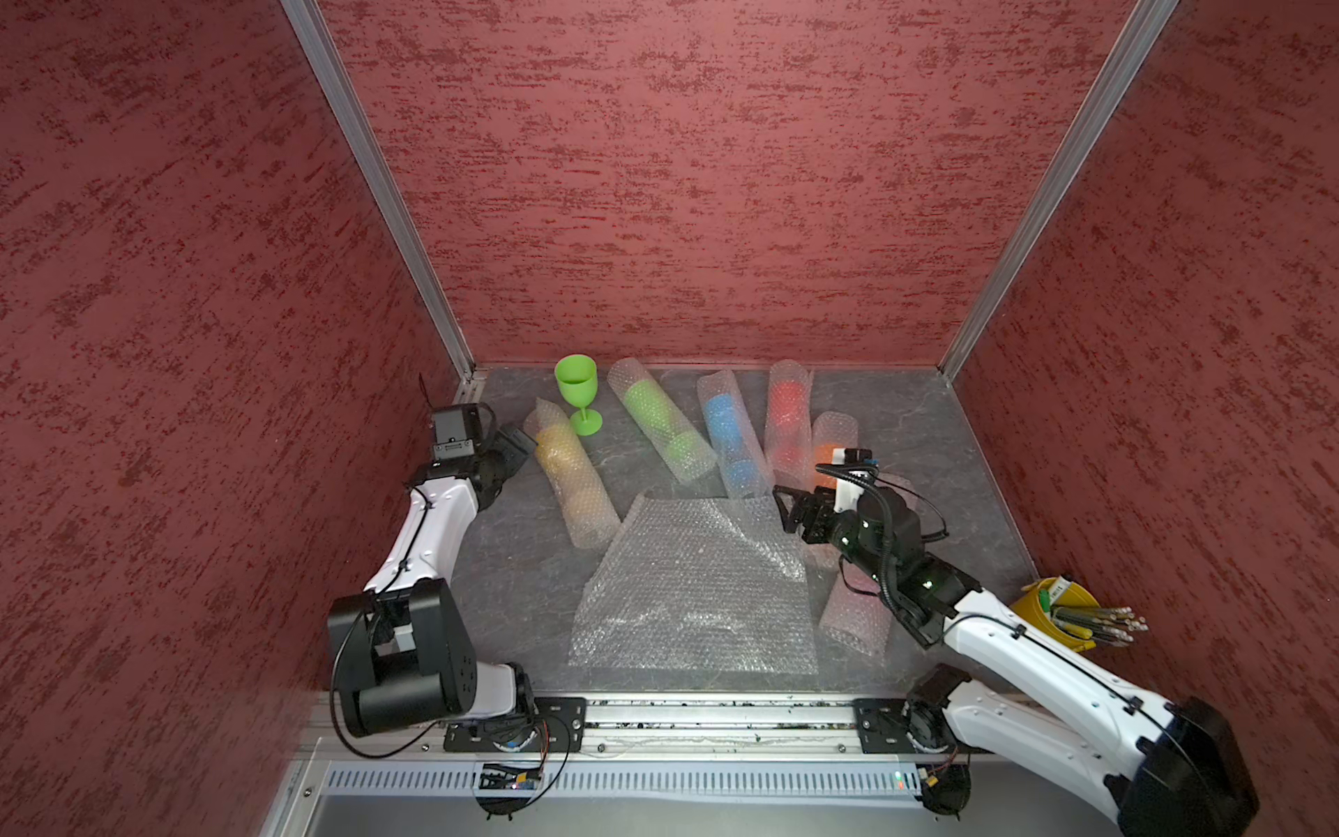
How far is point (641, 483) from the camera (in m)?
1.028
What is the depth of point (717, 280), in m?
1.058
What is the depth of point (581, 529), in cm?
88.6
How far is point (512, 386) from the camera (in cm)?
119.5
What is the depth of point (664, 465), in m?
1.027
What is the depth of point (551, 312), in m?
1.140
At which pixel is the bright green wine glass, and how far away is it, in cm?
(577, 374), 104.3 cm
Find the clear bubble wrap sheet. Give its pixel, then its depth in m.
(677, 571), 0.906 m
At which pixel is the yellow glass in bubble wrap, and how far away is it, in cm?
(589, 508), 89.6 cm
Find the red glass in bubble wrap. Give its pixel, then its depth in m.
(788, 420), 1.039 m
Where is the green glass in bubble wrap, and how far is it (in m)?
(683, 453), 0.984 m
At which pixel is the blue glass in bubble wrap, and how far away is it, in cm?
(741, 457), 97.6 cm
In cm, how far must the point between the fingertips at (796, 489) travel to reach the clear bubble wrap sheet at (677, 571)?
27.0
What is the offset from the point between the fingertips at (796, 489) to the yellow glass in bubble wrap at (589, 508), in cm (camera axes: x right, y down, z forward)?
-34.8, 4.6, 9.1
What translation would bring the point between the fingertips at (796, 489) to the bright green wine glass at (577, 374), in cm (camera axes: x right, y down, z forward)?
-40.0, -20.3, 23.7
